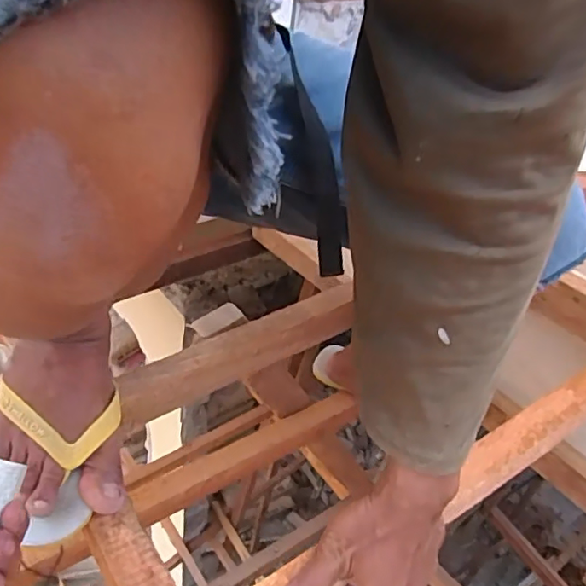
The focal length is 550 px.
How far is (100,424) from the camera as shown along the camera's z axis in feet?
1.380

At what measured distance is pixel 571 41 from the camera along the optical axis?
26.7 centimetres

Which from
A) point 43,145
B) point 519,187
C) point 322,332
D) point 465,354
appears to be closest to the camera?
point 43,145

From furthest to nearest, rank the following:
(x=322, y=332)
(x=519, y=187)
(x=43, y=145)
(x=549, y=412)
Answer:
(x=322, y=332) → (x=549, y=412) → (x=519, y=187) → (x=43, y=145)

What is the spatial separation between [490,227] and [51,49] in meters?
0.240

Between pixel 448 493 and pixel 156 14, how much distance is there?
1.170 feet

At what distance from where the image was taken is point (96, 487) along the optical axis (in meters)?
0.396

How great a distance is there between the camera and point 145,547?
15.20 inches

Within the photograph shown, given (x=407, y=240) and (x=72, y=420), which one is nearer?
(x=407, y=240)

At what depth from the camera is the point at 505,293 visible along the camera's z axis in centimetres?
32.4

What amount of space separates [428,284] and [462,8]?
134mm

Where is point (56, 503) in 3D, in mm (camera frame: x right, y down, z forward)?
(-179, 160, 388)

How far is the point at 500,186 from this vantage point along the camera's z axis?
29.7cm

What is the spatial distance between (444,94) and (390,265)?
0.093 m

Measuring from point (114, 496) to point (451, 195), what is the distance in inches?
12.31

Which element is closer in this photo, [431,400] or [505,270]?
[505,270]

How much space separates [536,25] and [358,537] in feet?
1.036

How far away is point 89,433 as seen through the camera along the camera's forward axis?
41.5 centimetres

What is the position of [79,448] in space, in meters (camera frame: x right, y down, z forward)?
(-0.167, 0.122, 0.407)

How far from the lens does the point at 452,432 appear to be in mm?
361

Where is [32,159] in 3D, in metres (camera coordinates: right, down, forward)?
(-0.063, -0.031, 0.134)

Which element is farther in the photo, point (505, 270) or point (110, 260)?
point (505, 270)

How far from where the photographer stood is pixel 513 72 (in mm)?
278
